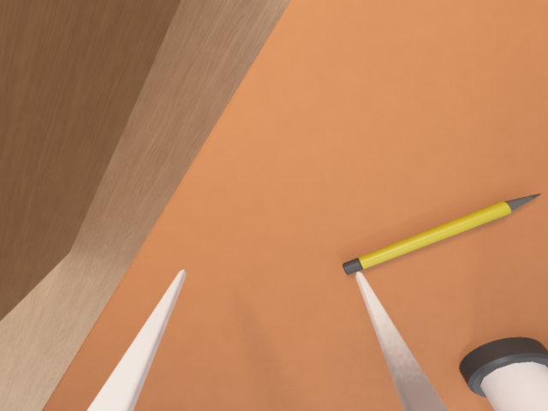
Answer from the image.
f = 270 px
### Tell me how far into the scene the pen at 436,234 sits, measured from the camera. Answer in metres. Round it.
~0.20 m

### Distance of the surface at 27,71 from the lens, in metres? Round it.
~0.48 m

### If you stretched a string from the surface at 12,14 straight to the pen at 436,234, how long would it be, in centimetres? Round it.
~62 cm

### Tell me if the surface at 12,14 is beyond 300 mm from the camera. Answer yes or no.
yes

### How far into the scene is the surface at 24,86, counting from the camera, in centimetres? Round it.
~49 cm

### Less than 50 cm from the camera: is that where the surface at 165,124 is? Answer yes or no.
no

